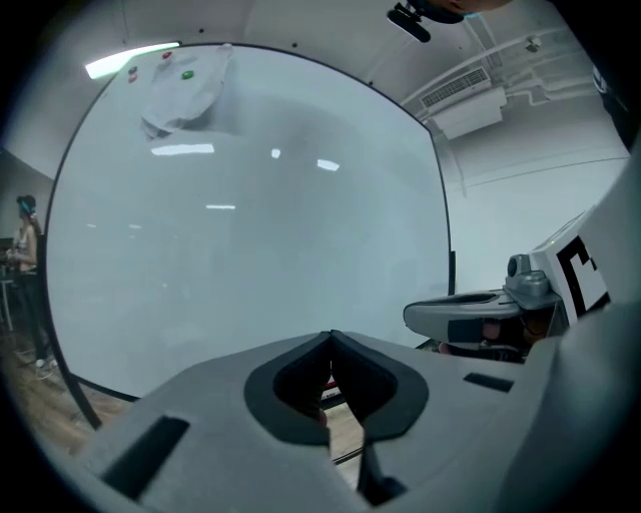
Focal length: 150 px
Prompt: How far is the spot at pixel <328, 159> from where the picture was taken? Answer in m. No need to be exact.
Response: 0.28 m

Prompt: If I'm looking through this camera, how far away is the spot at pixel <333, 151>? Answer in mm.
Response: 283 mm

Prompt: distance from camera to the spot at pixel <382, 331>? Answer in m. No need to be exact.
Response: 0.33 m

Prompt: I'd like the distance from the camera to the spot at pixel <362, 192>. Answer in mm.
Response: 311 mm

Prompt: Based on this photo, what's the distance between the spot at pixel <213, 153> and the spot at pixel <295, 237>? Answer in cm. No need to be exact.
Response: 20 cm

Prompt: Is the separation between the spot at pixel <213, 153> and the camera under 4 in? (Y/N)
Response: N

